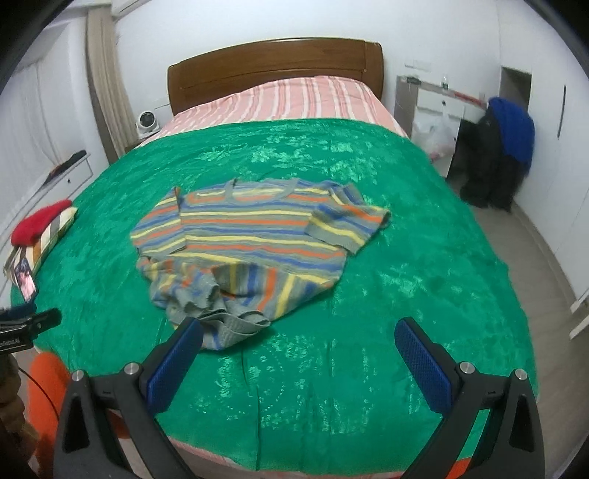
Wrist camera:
Prompt: Give me the range from the camera to the spot at (424, 356). Write numbers in words.
Response: Three inches.

Prompt: For this image, determine the depth of the spot at (141, 292). Write numbers in words.
Response: Twelve inches.

Prompt: What distance separates the spot at (320, 231) from the camera? Write numbers in words.
Response: Sixteen inches.

